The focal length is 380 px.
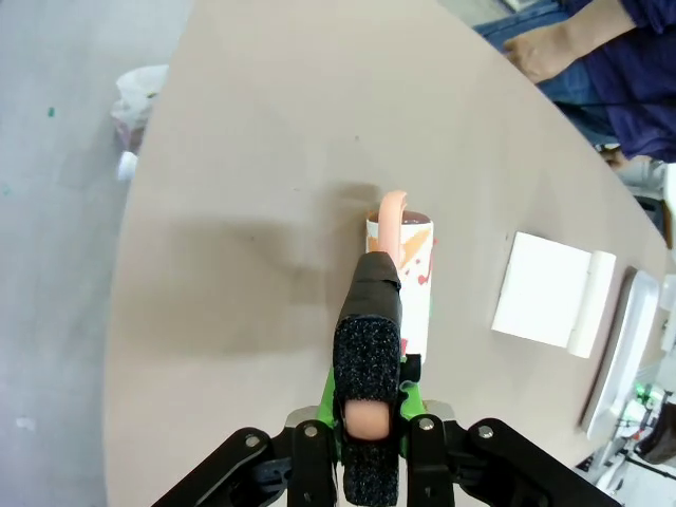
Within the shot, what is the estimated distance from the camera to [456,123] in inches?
11.60

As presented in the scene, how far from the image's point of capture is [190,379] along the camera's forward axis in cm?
21.7

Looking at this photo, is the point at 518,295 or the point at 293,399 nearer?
the point at 293,399

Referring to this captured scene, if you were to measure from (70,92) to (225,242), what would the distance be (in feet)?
3.168

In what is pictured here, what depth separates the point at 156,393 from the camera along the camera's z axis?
0.679 feet

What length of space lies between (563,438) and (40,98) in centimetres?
144.5

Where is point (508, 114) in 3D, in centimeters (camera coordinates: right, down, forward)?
(16.5, -14.0, 32.9)

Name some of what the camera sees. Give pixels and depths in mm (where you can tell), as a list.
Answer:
- lint roller (408, 279)
- table (243, 211): 219 mm
- stand (550, 290): 345 mm

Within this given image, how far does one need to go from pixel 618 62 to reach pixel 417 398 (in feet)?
1.863

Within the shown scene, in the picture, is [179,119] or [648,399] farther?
[648,399]

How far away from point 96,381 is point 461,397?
103.0 cm

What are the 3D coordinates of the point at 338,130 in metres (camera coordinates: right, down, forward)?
(0.000, -0.084, 0.242)

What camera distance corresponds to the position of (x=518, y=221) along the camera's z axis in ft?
1.179

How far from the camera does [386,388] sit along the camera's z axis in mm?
103

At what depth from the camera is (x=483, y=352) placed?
0.364 metres

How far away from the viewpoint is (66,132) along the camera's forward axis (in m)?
0.798

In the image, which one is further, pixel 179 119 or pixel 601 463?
pixel 601 463

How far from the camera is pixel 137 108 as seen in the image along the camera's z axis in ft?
2.412
